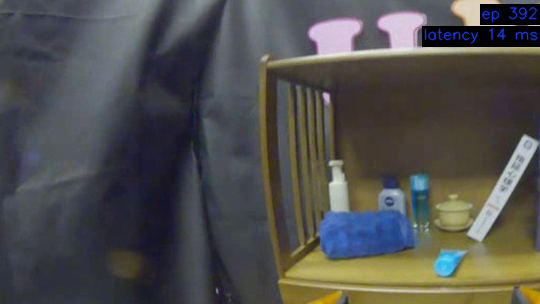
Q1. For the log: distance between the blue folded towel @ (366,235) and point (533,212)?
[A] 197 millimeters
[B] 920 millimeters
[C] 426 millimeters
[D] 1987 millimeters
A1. C

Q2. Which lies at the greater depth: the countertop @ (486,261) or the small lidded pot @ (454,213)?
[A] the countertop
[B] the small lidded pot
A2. B

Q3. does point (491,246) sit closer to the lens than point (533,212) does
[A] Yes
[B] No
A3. A

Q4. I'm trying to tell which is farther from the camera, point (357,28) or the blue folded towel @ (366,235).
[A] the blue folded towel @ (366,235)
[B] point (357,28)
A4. B

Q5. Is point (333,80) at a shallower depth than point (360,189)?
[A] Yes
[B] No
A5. A

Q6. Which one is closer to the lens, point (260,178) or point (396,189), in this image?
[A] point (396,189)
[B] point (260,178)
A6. A

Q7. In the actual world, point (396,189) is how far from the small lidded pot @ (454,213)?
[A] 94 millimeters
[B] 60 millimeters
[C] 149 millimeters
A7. C

